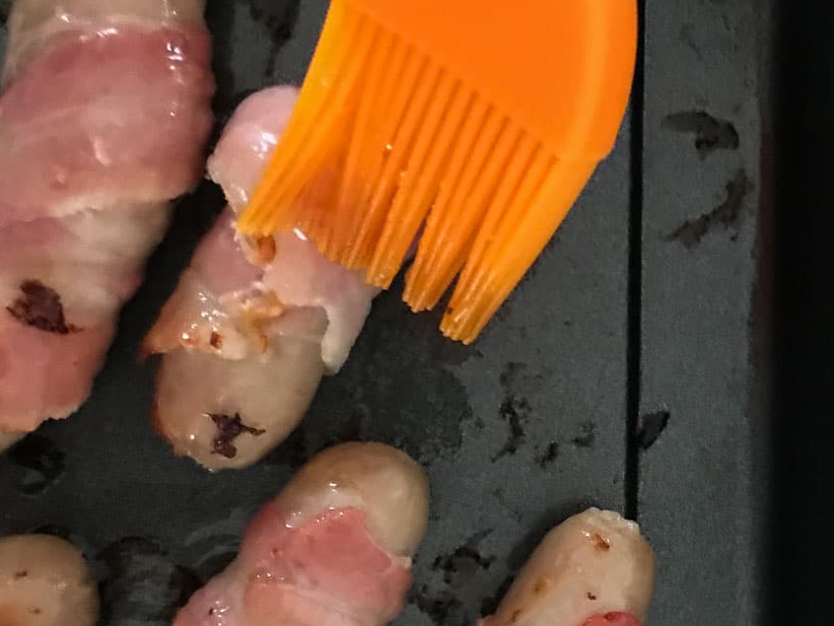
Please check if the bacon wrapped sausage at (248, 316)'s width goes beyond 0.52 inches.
yes
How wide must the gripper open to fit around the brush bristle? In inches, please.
1.6 inches
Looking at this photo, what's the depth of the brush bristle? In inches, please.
8.8 inches
